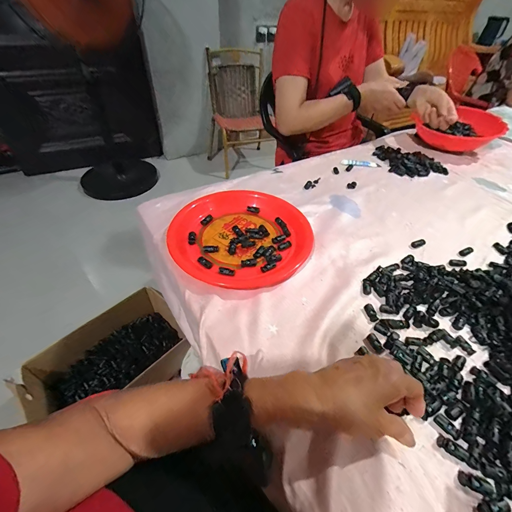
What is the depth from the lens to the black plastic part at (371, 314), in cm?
41.8
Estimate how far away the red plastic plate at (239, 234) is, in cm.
52.9
